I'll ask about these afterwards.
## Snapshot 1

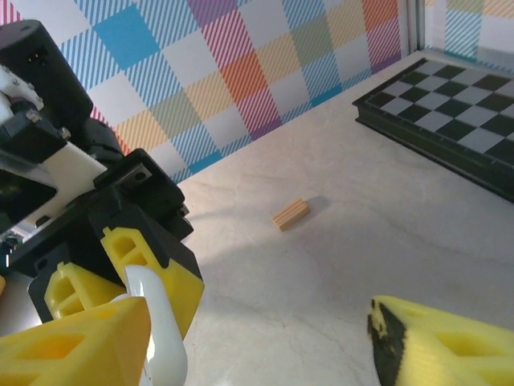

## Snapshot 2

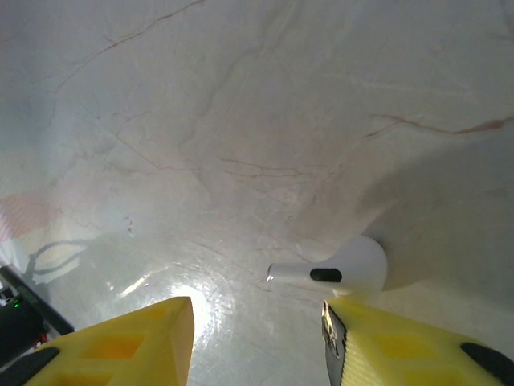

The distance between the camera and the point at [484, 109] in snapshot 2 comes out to 6.2 cm.
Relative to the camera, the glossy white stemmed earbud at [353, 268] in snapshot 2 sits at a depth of 8.5 cm.
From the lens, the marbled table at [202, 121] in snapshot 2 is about 10.9 cm away.
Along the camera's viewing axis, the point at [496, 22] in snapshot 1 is 57.7 cm out.
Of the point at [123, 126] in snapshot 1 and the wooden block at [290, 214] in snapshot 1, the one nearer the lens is the wooden block at [290, 214] in snapshot 1.
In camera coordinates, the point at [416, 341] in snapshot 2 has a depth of 6.8 cm.
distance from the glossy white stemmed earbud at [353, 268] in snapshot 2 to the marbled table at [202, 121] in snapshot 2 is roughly 6.8 cm
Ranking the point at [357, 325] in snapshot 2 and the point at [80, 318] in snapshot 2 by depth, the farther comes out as the point at [80, 318] in snapshot 2.
